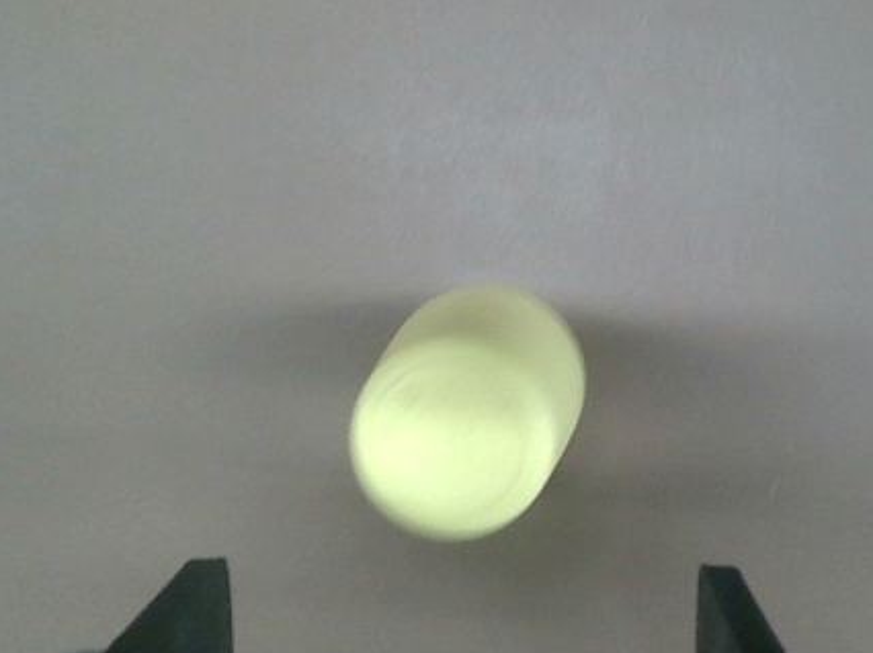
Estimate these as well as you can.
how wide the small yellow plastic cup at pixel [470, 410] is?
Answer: It measures about 58 mm.
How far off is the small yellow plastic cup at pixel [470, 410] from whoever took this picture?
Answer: Maybe 216 mm.
